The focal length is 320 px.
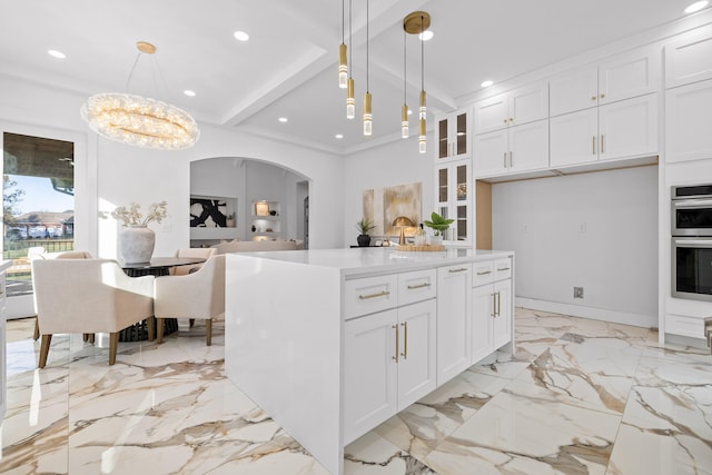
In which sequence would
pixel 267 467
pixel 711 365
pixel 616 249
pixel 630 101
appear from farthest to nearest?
pixel 616 249, pixel 630 101, pixel 711 365, pixel 267 467

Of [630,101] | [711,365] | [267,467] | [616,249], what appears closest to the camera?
[267,467]

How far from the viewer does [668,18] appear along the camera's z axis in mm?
2799

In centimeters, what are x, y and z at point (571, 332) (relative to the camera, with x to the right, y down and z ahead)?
(222, 98, 330)

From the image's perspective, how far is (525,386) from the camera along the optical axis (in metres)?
2.10

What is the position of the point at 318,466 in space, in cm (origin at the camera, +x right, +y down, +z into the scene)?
(-16, 98, 137)

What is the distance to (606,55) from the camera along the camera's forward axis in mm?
3240

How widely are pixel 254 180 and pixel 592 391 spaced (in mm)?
8661

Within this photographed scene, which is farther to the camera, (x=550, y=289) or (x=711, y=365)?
(x=550, y=289)

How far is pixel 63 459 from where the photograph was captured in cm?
140

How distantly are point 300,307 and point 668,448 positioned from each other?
181cm

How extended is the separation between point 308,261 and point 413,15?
2.46 m

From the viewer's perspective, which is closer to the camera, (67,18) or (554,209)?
(67,18)

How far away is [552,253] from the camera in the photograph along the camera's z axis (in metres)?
4.15

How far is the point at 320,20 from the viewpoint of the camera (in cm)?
285

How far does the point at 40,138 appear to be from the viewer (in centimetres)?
399

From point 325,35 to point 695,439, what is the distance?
3704 millimetres

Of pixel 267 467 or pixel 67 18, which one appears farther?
pixel 67 18

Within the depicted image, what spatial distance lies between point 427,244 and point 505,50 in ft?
8.01

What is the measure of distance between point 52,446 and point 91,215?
3.73 m

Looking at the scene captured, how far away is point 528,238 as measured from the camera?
4.36m

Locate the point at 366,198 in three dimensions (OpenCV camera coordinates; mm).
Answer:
(226, -833, 6832)

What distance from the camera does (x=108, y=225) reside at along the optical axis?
4.37 m
